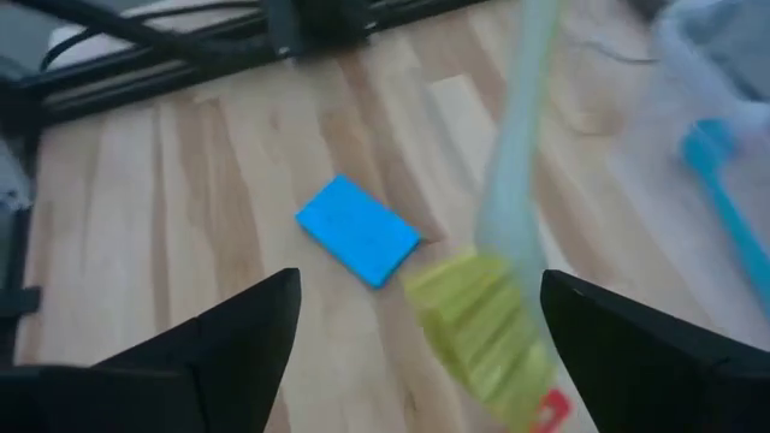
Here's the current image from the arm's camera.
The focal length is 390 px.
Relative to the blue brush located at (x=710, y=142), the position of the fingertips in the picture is lower.
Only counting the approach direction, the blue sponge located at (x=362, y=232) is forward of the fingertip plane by 23.5 centimetres.
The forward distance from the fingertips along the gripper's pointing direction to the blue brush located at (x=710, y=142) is 23.9 centimetres.
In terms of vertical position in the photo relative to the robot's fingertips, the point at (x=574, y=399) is further down.
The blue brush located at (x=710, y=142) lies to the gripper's right.
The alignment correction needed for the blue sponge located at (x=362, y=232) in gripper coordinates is 3.1 centimetres to the left and 8.3 centimetres down.
